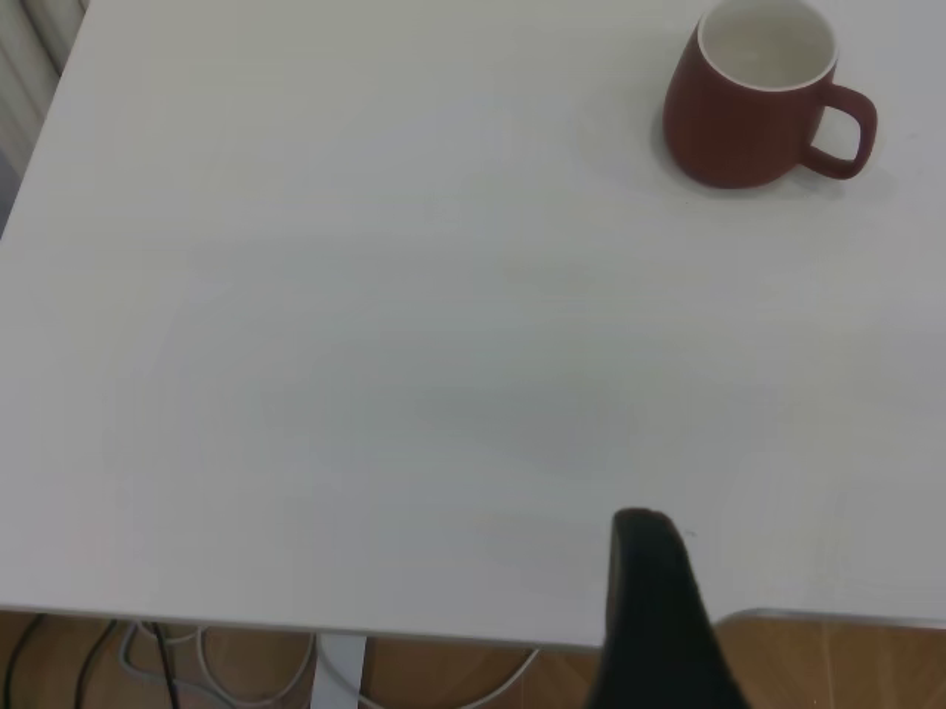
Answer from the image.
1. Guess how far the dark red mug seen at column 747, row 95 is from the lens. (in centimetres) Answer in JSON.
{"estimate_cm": 50.6}
